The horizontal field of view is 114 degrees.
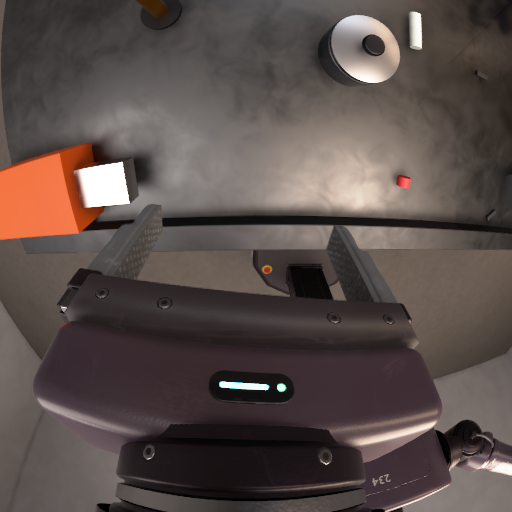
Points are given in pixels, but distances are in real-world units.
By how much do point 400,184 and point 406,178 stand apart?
1.6 centimetres

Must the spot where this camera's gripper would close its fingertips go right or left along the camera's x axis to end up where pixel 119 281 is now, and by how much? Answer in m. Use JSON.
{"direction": "left", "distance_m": 0.038}

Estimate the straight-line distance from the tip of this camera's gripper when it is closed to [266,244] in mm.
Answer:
280

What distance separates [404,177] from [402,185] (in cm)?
1.6

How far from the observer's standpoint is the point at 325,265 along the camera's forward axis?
4.081ft

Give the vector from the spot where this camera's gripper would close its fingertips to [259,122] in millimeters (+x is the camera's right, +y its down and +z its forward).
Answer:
(11, -193, 206)

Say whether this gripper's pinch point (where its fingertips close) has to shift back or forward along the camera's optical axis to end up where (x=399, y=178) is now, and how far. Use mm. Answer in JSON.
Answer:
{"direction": "forward", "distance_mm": 237}

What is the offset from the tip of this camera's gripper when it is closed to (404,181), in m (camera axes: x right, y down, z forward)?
(0.272, -0.115, 0.231)

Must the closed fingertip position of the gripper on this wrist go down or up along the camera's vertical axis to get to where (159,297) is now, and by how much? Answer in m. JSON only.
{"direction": "down", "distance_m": 0.031}

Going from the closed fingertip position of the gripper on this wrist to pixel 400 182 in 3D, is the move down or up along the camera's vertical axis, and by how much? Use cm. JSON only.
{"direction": "up", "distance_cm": 11.4}

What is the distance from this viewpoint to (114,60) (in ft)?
0.96

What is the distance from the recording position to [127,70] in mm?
306

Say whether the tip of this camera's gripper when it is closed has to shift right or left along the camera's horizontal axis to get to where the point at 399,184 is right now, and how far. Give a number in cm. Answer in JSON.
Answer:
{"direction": "right", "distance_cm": 26.6}

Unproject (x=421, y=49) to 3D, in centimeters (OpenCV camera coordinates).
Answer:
(29.2, -36.4, 27.9)

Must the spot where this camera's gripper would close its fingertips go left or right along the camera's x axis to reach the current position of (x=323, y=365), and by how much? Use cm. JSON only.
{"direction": "right", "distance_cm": 2.2}

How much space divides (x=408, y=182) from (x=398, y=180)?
0.063 ft

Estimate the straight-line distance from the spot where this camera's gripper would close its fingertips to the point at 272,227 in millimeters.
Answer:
265

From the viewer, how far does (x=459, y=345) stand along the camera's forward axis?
222.1 centimetres

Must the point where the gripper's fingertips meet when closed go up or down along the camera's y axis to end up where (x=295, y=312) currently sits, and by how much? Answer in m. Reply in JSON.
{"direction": "down", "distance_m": 0.035}

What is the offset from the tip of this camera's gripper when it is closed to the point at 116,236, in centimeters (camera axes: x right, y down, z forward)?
(-6.4, 0.9, -4.7)
